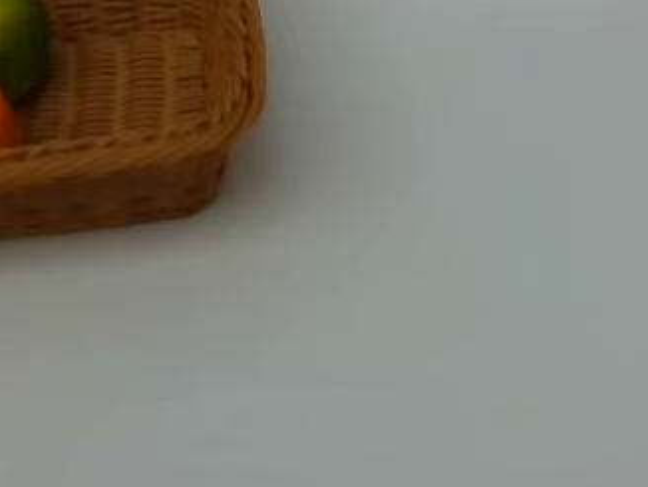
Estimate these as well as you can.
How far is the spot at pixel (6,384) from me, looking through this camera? The camera is 490 millimetres from the spot at pixel (6,384).
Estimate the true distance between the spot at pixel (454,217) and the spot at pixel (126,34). 211 millimetres or so.
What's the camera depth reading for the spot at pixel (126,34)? The spot at pixel (126,34) sits about 631 millimetres away.
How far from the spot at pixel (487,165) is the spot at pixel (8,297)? Somewhere around 226 millimetres.
